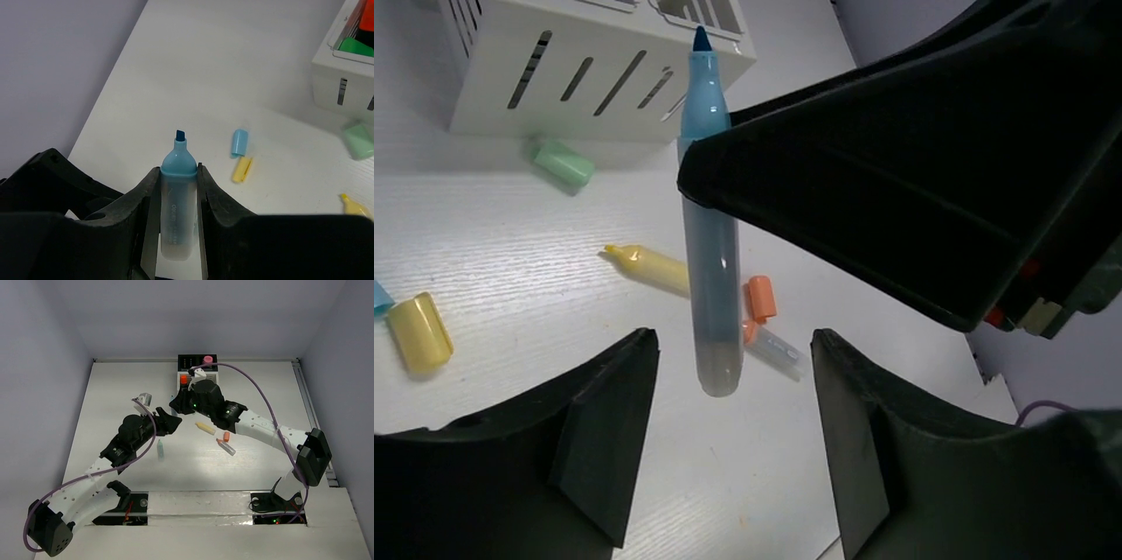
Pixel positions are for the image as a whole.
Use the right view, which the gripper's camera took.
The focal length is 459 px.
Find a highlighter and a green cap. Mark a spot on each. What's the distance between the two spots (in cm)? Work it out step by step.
Highlighter: pixel (707, 268), depth ≈ 12.7 cm
Green cap: pixel (561, 164), depth ≈ 33.7 cm
Offset across the image ≈ 15.5 cm
Depth offset = 33.7 - 12.7 = 21.0 cm
Distance = √(offset across the image² + depth offset²) = √(15.5² + 21.0²) = 26.1 cm
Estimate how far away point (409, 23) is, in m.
0.313
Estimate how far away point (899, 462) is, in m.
0.063
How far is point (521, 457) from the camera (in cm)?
6.5
